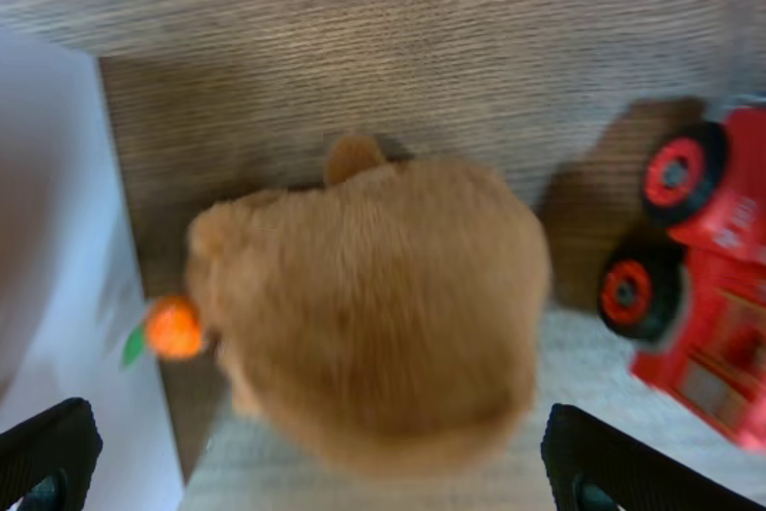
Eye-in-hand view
Pushing the red truck rightward: does that bring it nearer the image centre? Answer: no
If the brown plush toy were pushed toward the left edge of the photo, would it get horizontally farther from the red truck? Answer: yes
